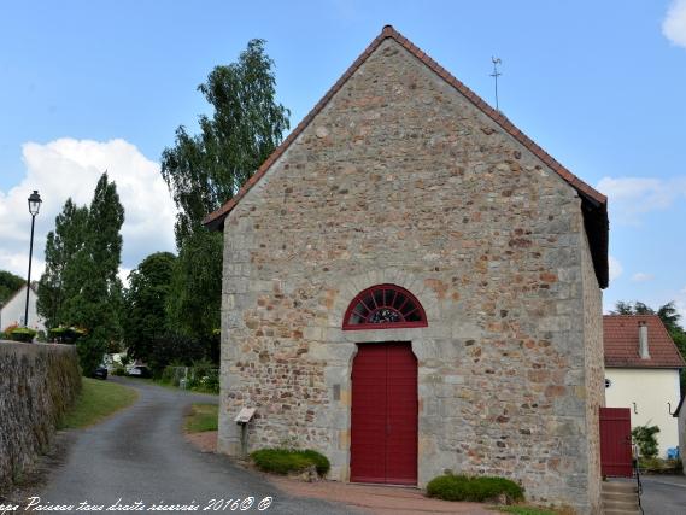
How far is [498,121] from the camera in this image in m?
13.0

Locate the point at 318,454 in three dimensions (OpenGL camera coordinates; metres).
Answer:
(-0.46, -3.74, -13.16)

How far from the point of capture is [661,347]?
36.7 m

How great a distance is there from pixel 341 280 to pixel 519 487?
4994mm

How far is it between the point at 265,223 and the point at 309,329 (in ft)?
8.14

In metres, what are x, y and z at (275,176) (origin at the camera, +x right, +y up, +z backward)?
(-1.43, 1.71, -14.63)

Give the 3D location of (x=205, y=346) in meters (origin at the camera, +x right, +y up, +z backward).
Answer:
(-9.05, -5.88, -45.63)

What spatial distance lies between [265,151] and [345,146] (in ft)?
38.4

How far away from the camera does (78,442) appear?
14.2 metres

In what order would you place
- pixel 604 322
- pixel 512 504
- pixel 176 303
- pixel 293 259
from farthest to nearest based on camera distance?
1. pixel 604 322
2. pixel 176 303
3. pixel 293 259
4. pixel 512 504

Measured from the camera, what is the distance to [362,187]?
13.9 meters

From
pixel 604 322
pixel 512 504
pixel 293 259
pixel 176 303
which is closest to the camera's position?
pixel 512 504

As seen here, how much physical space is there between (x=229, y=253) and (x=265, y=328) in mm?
1839

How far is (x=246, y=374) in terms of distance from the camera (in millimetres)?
14001

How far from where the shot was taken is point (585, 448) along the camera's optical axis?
1147cm

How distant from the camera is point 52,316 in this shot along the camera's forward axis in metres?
40.0

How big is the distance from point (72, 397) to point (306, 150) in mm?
10494

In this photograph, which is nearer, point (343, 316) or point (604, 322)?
point (343, 316)

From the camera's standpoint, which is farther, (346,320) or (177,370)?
(177,370)

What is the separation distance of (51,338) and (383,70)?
23.3 metres

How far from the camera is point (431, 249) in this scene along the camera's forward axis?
13.2 metres

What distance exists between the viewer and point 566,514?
11.4m
